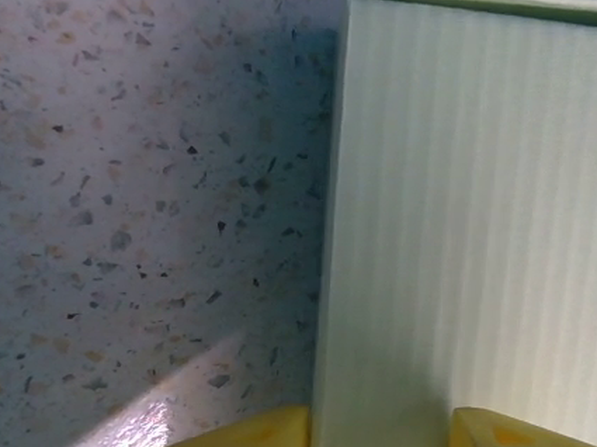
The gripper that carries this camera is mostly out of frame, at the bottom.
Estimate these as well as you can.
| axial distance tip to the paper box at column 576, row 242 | 1.4 centimeters |
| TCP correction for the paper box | Right: 3.2 centimeters; up: 3.0 centimeters |
